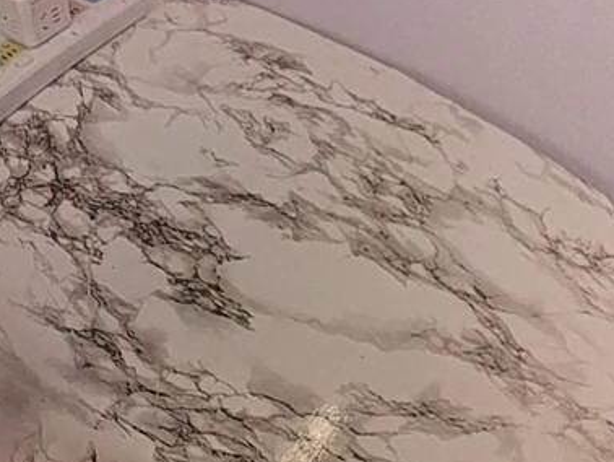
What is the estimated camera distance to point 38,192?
41.9 centimetres

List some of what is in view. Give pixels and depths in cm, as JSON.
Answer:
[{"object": "white power strip", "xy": [5, 90], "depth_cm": 44.5}]

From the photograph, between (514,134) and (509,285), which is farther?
(514,134)

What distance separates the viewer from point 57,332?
1.162 feet

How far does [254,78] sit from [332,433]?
0.34m

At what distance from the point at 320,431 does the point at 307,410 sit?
16 mm

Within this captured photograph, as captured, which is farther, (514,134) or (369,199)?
(514,134)

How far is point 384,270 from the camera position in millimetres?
419

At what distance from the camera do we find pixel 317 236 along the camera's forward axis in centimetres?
42.8

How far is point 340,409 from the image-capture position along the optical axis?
352 millimetres

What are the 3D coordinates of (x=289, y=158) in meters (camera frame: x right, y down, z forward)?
(-0.014, -0.061, 0.471)

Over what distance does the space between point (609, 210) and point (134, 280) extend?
438mm

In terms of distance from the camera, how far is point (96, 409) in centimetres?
32.8

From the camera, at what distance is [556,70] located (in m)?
0.47

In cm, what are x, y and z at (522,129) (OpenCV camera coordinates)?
(21.7, -10.4, 53.3)

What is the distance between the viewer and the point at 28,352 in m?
0.34

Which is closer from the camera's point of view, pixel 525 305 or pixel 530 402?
pixel 530 402

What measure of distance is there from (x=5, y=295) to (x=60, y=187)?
103mm
